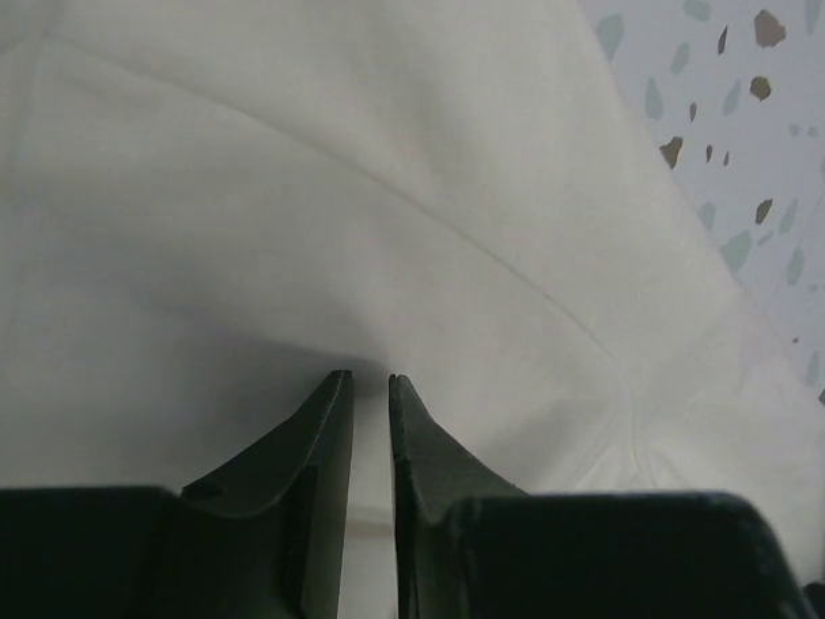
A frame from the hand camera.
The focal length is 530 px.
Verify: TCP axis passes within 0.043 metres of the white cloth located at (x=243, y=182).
No
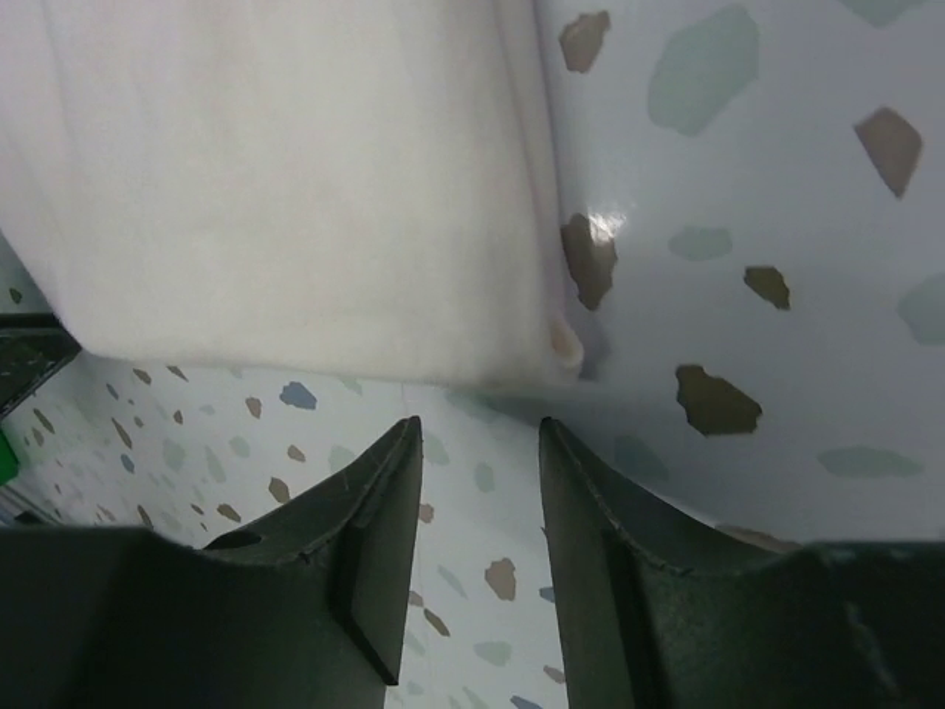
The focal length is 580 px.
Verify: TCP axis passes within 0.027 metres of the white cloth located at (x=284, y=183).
No
